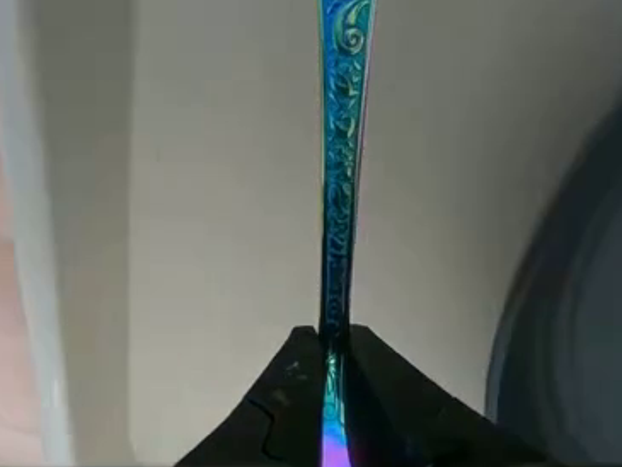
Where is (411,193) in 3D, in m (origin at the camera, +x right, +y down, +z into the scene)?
(0.025, -0.010, 0.141)

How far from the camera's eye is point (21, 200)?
0.16 meters

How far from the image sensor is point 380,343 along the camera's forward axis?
0.09 metres

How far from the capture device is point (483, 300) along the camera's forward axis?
6.14 inches

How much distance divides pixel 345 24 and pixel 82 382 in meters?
0.17

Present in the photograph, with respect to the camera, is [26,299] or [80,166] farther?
[26,299]

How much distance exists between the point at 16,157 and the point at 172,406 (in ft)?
0.34

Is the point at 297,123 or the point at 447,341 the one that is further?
the point at 447,341

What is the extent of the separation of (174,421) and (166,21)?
0.15 meters

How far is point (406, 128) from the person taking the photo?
0.432 ft

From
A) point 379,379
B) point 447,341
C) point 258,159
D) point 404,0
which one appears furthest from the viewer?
point 447,341

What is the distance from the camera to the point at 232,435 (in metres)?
0.06

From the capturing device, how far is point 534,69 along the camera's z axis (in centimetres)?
12.0

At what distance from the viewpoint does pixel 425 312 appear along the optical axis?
16.1cm

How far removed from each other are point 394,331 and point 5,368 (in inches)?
5.93

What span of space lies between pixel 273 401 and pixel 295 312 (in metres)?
0.10

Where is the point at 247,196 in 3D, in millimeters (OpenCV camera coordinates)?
(-17, -10, 148)

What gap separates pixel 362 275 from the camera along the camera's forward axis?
15.7 centimetres

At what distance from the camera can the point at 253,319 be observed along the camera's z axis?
0.17m

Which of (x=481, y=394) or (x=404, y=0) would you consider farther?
(x=481, y=394)

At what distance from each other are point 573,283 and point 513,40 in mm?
67

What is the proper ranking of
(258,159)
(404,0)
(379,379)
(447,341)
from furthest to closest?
(447,341) → (258,159) → (404,0) → (379,379)

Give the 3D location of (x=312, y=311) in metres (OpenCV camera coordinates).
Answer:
(0.000, 0.024, 0.167)
